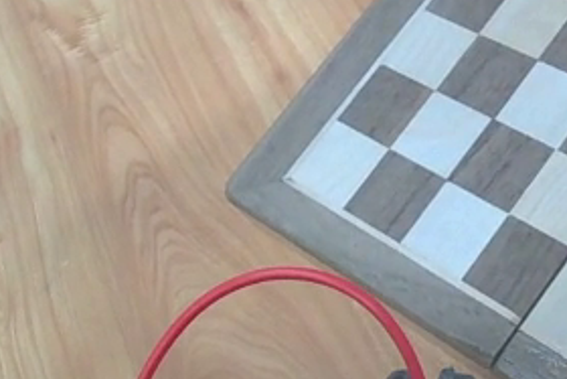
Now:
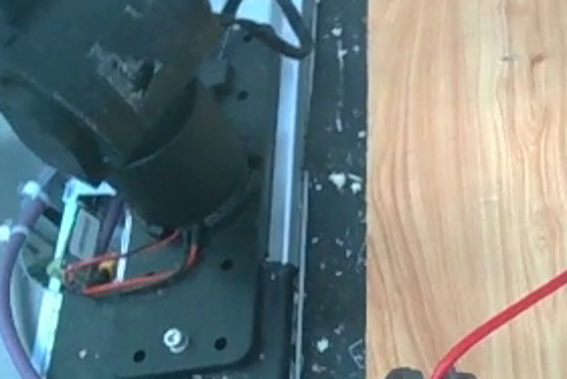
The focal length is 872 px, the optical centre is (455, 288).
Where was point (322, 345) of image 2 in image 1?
out of view
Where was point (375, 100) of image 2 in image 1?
out of view
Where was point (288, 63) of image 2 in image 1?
out of view
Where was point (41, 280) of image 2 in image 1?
out of view
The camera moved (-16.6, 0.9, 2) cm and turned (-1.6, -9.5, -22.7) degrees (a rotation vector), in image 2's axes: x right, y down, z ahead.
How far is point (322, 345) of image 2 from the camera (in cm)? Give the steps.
In image 1: out of view, so can't triangulate
Estimated depth ≈ 40.3 cm
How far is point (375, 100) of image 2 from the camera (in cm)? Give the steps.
In image 1: out of view, so can't triangulate
Estimated depth ≈ 44.0 cm
